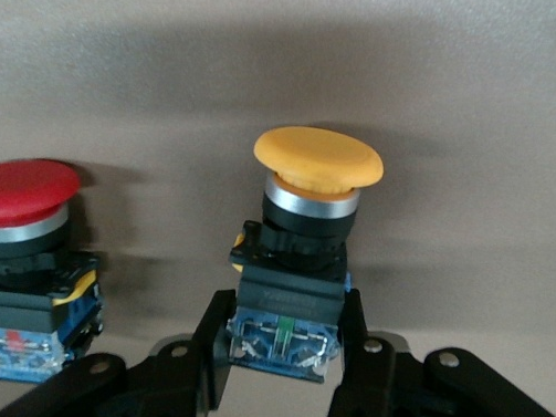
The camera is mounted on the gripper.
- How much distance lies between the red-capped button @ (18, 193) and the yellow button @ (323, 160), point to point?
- 103 mm
